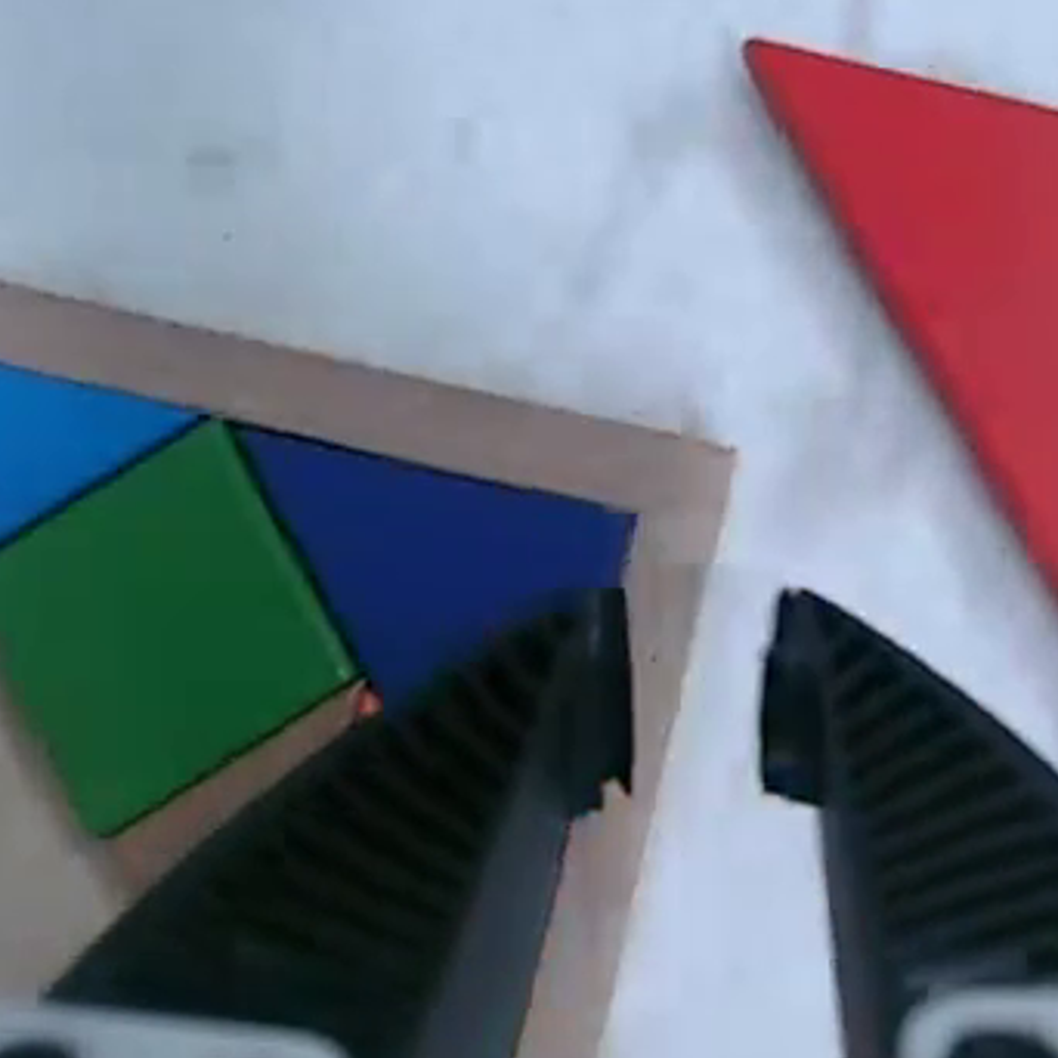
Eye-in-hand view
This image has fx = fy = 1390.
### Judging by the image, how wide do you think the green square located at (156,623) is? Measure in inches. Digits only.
1.4

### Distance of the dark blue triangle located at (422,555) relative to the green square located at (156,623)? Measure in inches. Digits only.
1.3

